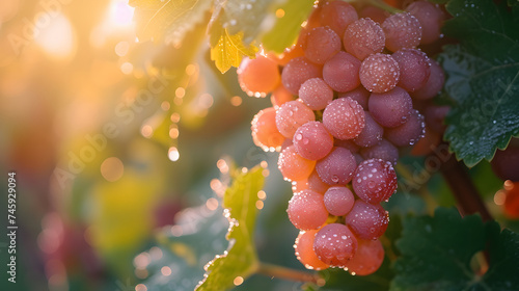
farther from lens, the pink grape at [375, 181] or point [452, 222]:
point [452, 222]
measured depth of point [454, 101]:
0.321 meters
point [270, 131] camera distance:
0.317 meters
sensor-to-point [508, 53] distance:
0.319 meters
